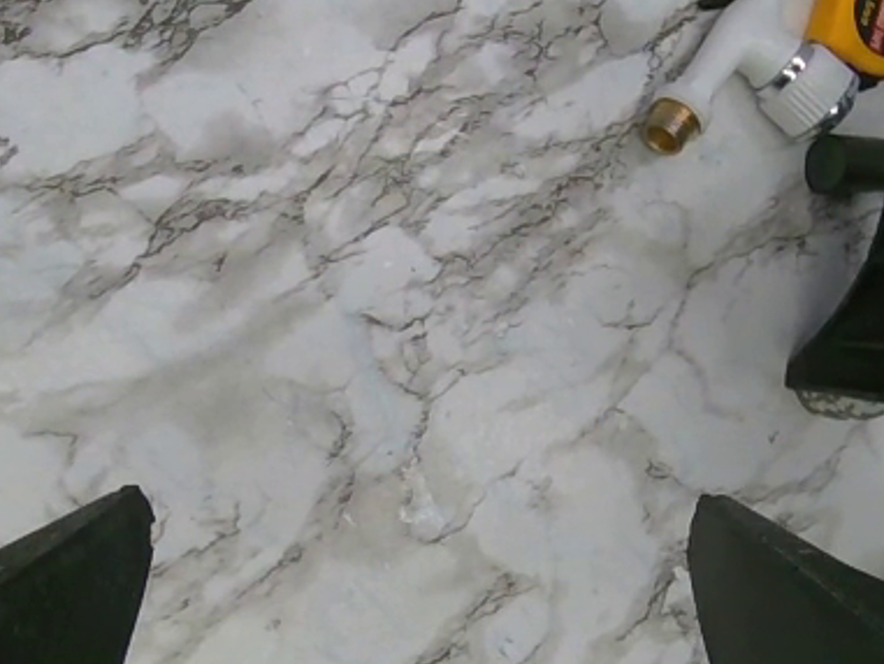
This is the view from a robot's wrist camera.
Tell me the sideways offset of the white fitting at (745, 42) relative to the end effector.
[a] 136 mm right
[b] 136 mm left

[a] 136 mm right

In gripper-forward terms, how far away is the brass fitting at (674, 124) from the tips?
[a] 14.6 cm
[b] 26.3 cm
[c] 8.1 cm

[b] 26.3 cm

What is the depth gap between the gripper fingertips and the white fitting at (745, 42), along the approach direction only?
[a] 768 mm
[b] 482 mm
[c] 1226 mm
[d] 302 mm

[d] 302 mm

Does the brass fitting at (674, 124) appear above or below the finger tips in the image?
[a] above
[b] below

[a] above

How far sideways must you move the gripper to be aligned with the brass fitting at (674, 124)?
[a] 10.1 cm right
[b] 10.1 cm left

[a] 10.1 cm right

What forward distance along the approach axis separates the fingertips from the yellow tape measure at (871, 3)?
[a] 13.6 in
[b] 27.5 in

[a] 13.6 in

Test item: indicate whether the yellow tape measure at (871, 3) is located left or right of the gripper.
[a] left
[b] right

[b] right

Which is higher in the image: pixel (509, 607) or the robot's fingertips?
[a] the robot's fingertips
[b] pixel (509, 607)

[a] the robot's fingertips

